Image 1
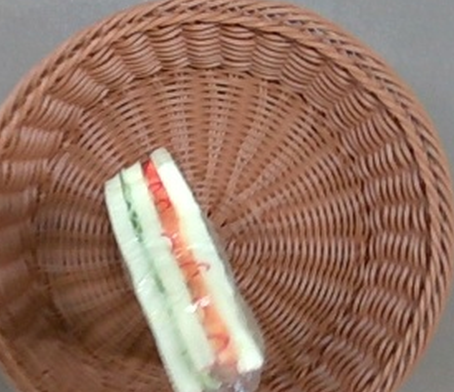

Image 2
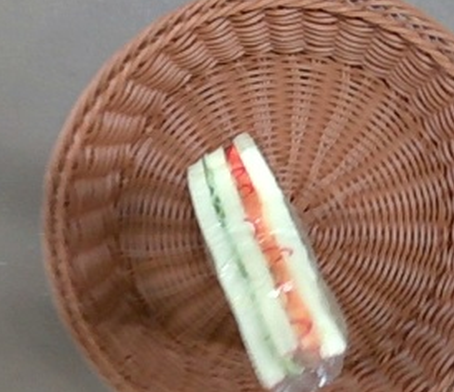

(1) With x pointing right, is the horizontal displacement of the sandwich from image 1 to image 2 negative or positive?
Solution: positive
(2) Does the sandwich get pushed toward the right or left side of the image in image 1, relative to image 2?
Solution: left
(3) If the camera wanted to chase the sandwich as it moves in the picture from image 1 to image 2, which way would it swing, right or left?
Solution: right
